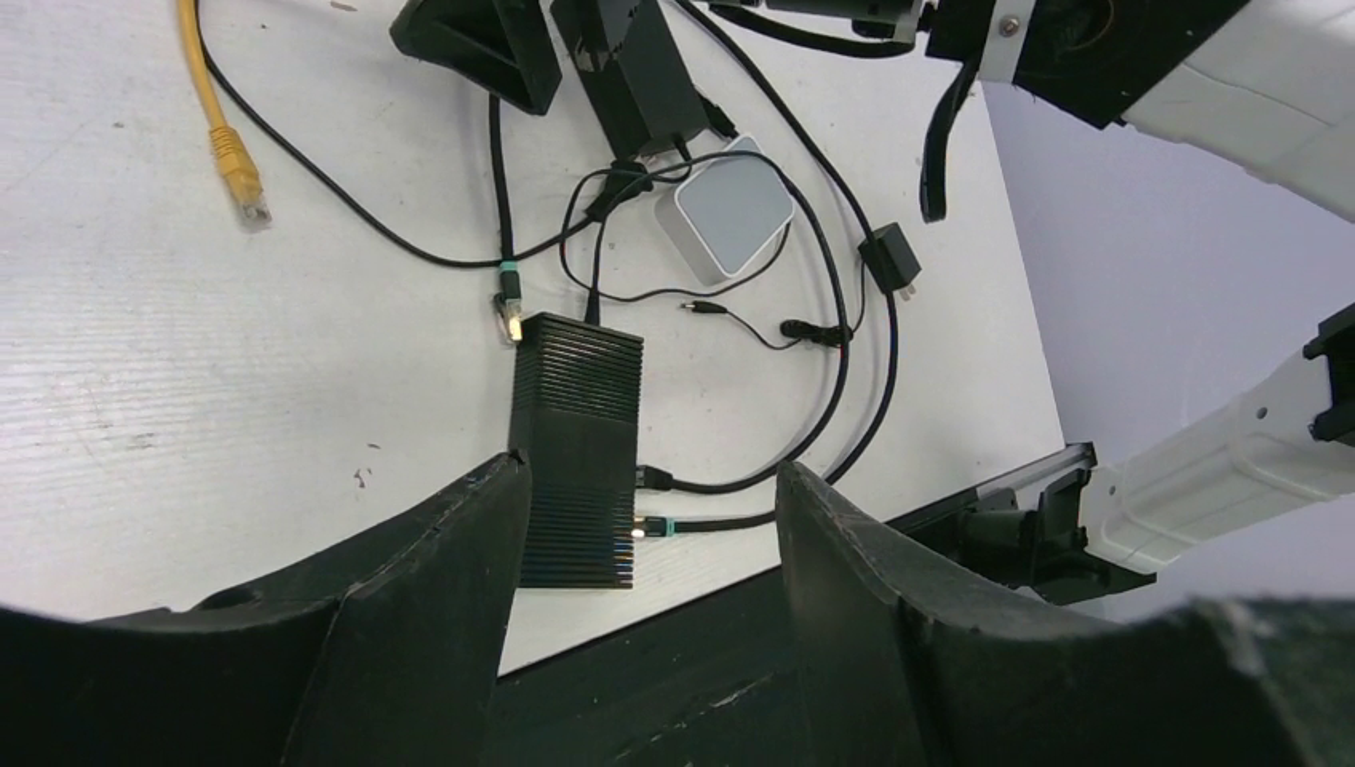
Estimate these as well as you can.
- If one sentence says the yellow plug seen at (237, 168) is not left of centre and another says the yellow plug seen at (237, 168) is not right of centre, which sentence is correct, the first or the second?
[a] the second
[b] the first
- a
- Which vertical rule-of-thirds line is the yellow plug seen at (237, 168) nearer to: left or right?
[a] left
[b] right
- a
